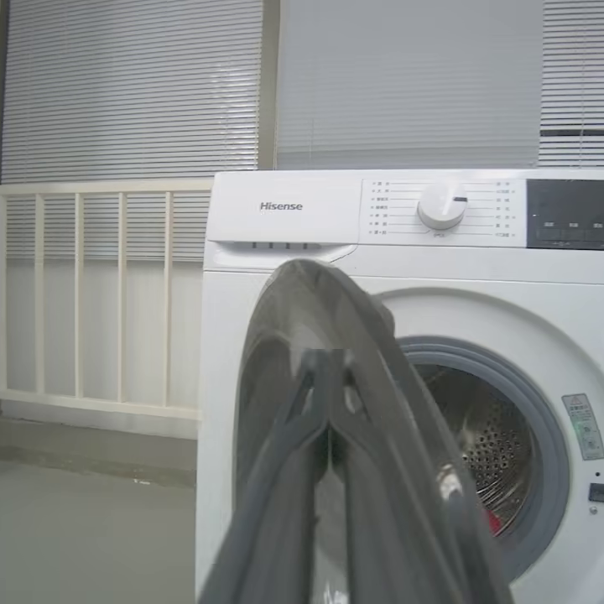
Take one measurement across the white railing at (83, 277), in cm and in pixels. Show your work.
Real size ~ 79.5 cm
Endpoints: (82, 182), (85, 409)
Size in the image = sqrt((85 - 82)**2 + (409 - 182)**2) = 227 px
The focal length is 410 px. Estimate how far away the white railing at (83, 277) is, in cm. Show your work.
Depth = focal length * real size / size in the image = 410 * 79.5 / 227 = 143.6 cm
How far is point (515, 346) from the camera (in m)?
0.484
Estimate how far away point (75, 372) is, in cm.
146.0
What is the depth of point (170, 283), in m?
1.387
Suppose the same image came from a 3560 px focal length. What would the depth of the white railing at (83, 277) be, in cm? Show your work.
Depth = focal length * real size / size in the image = 3560 * 79.5 / 227 = 1246.8 cm
